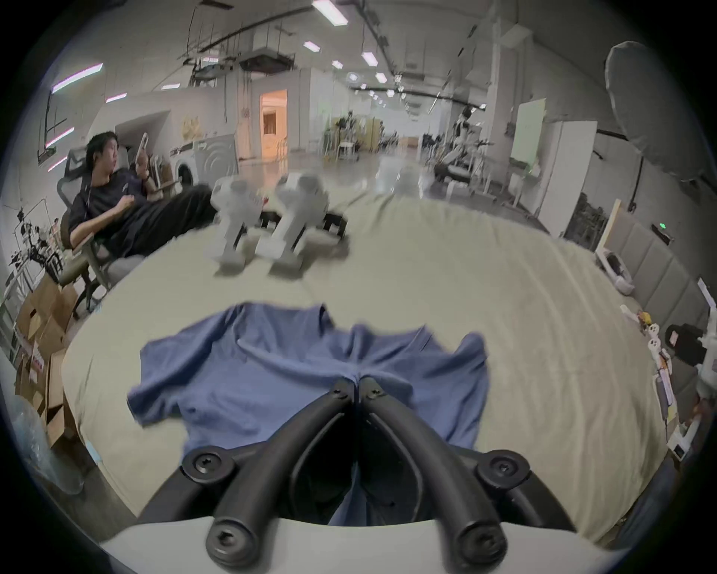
(1) Which of pixel (418, 338) and pixel (444, 181) is at the front, depth-wise?
Solution: That would be pixel (418, 338).
(2) Which of pixel (460, 409) and pixel (278, 153) is at the front, depth-wise?
Solution: That would be pixel (460, 409).
(3) Which of pixel (250, 412) and pixel (420, 169) is at the front, depth-wise?
Solution: That would be pixel (250, 412).
(4) How far does pixel (369, 361) lie from the point of view of this shot? In centimetres, please.
Solution: Approximately 26.8 centimetres.
